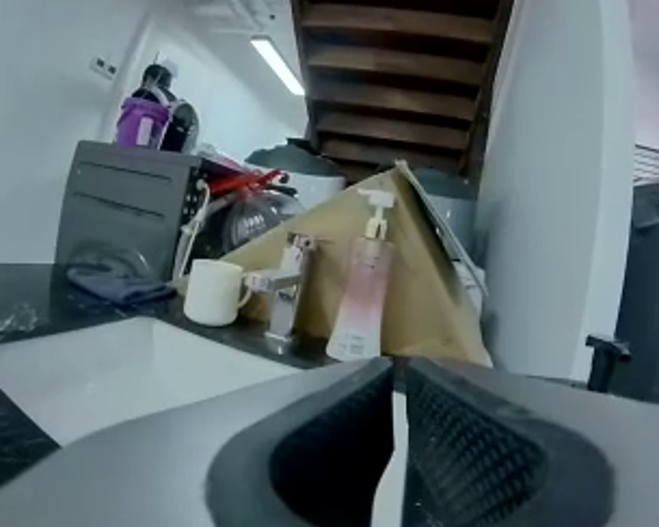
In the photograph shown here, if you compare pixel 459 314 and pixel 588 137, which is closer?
pixel 459 314

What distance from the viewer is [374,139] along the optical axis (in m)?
2.31

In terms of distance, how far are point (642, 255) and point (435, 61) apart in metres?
1.62

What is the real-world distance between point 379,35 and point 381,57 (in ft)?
0.50

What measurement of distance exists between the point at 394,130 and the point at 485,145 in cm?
76.0

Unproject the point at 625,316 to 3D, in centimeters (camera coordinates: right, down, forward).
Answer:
(83.5, 19.3, 71.6)

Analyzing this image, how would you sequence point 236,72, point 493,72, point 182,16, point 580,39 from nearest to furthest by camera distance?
point 580,39
point 493,72
point 182,16
point 236,72

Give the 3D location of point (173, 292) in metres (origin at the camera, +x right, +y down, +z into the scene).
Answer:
(-0.301, 0.062, 0.633)

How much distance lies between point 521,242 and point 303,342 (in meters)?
1.05

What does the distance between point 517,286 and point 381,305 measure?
94.7 centimetres

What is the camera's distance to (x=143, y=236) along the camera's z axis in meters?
0.81

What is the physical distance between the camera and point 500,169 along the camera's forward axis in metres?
1.71

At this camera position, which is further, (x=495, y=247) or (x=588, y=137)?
(x=495, y=247)

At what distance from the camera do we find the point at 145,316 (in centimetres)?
51.3

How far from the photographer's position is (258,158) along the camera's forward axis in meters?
1.51

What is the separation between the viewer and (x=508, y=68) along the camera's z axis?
1667 mm

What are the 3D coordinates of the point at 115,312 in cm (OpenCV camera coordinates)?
(-33.0, 8.3, 48.5)

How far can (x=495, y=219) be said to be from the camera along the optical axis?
170.0cm

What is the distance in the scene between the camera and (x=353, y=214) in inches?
19.77

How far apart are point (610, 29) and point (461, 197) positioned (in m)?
0.98

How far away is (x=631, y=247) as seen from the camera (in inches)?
27.54

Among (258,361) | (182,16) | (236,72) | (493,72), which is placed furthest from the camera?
(236,72)

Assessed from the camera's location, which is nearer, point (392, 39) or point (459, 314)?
point (459, 314)
